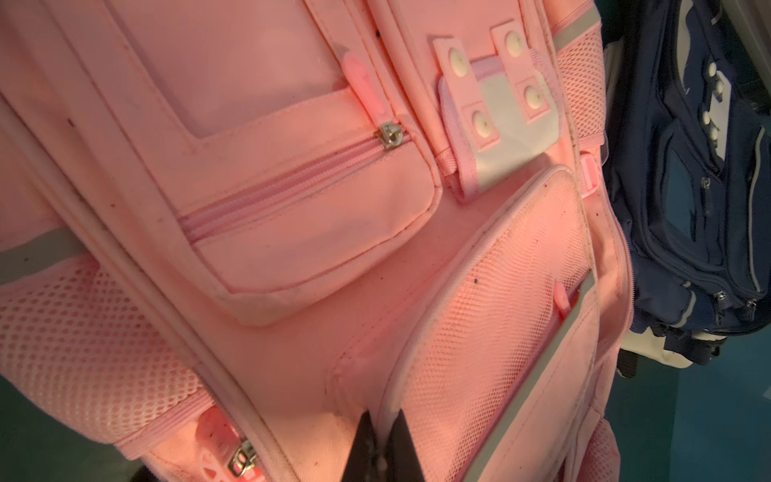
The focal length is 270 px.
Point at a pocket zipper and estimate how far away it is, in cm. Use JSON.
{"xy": [215, 218], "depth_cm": 9.0}
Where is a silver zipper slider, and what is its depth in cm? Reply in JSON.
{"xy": [389, 134], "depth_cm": 11.6}
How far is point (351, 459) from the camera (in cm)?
6.8
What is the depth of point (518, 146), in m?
0.152
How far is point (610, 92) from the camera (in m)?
0.281
